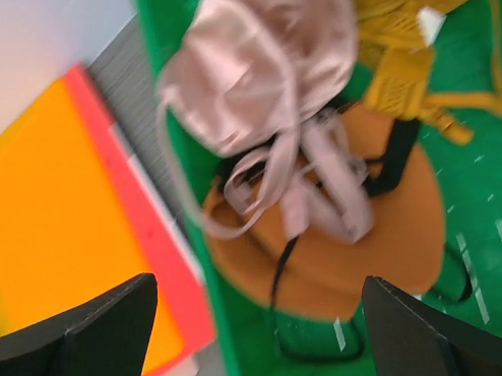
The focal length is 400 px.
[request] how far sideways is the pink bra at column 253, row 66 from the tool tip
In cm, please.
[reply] 0.7 cm to the left
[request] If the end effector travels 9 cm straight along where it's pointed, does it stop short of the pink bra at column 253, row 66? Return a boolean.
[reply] true
